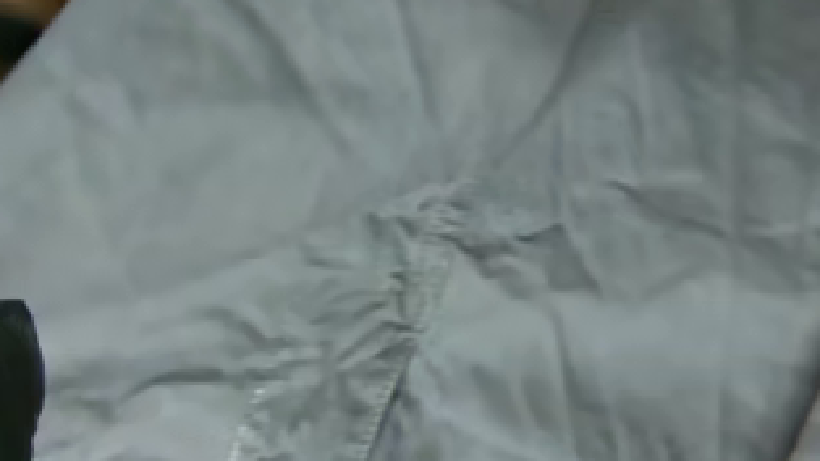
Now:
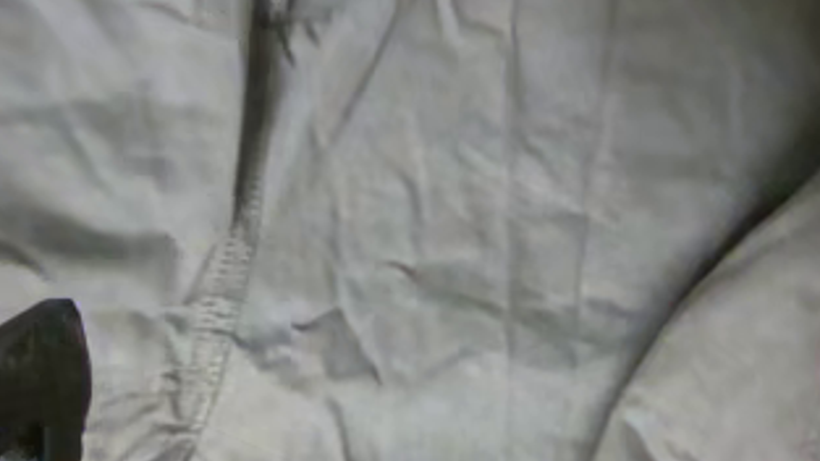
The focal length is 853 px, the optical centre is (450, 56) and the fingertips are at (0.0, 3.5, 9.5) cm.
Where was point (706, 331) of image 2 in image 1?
out of view
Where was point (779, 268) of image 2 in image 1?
out of view
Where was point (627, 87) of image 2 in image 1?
out of view
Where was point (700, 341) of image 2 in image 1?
out of view
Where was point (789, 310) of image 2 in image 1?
out of view
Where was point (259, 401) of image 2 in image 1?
[480, 306]
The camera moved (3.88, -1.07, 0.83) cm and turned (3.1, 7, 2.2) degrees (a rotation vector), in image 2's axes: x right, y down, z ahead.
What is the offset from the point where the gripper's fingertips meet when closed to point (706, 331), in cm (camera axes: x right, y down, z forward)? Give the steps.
Match in image 1: out of view, so can't triangulate
Depth ≈ 23.8 cm
Right of the camera = (x - centre x) * depth / focal length = (706 - 450) * 23.8 / 853 = 7.1 cm
Down from the camera = (y - centre y) * depth / focal length = (331 - 56) * 23.8 / 853 = 7.7 cm
Offset = (right, down, depth) - fingertips = (7.1, 7.7, 23.8) - (0.0, 3.5, 9.5) = (7.1, 4.2, 14.3) cm
Would the fingertips close on that exact spot? no
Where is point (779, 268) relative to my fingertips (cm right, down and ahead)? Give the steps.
Match in image 1: out of view, so can't triangulate
Depth ≈ 24.4 cm
Right of the camera = (x - centre x) * depth / focal length = (779 - 450) * 24.4 / 853 = 9.4 cm
Down from the camera = (y - centre y) * depth / focal length = (268 - 56) * 24.4 / 853 = 6.1 cm
Offset = (right, down, depth) - fingertips = (9.4, 6.1, 24.4) - (0.0, 3.5, 9.5) = (9.4, 2.6, 14.9) cm
Would the fingertips close on that exact spot? no
